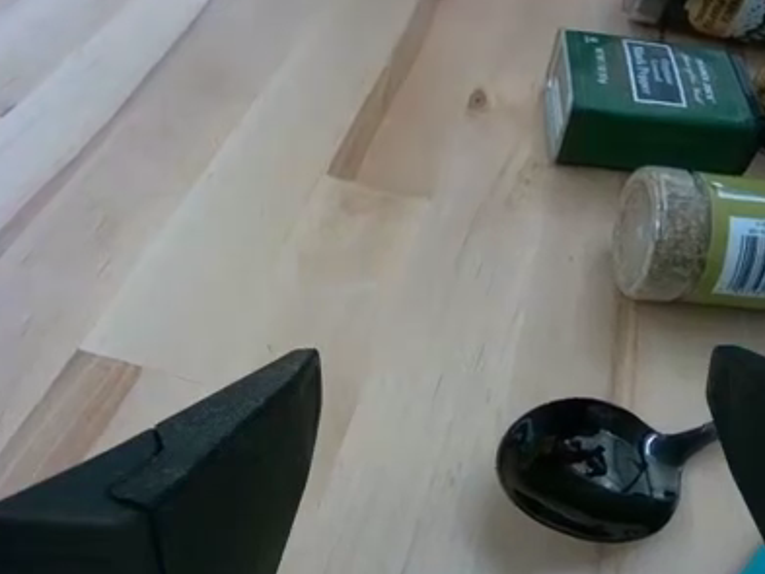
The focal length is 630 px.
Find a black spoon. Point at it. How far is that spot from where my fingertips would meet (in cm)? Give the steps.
Where the fingertips would meet: pixel (517, 373), depth ≈ 11.0 cm
Black spoon: pixel (590, 467), depth ≈ 16.0 cm
Forward = object depth − fingertip depth = 16.0 − 11.0 = 5.0 cm
Right of the fingertips ≈ 2.3 cm
Down from the fingertips ≈ 3.3 cm
Total distance = √(forward² + right² + down²) = √(5.0² + 2.3² + 3.3²) = 6.4 cm
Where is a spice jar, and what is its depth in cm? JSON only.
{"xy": [728, 240], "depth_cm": 19.4}
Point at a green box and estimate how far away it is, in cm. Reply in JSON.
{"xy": [651, 102], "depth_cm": 24.6}
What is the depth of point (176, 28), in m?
0.30
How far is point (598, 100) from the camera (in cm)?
24.4
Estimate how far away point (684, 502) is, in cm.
18.1
